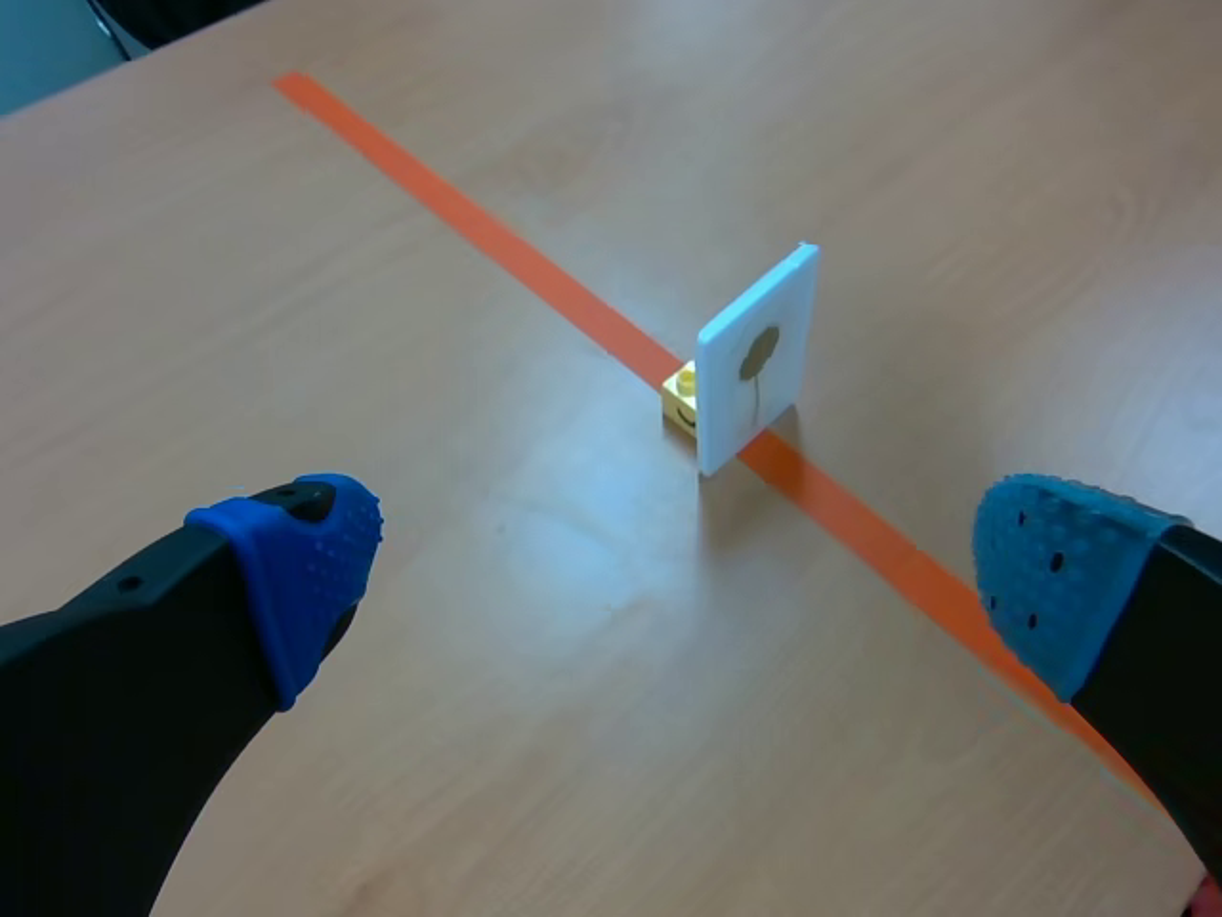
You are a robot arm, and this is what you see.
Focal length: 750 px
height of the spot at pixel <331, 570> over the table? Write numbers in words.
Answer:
Seventeen centimetres.
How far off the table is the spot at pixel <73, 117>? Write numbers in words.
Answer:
Zero centimetres.
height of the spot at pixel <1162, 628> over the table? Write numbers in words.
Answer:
Eighteen centimetres.
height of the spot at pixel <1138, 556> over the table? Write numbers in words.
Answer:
Eighteen centimetres.
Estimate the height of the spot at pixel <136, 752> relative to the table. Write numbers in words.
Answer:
Nineteen centimetres.
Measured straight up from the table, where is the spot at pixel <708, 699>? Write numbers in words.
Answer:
Zero centimetres.
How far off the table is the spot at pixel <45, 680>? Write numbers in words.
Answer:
Twenty centimetres.
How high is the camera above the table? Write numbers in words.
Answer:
Twenty-six centimetres.
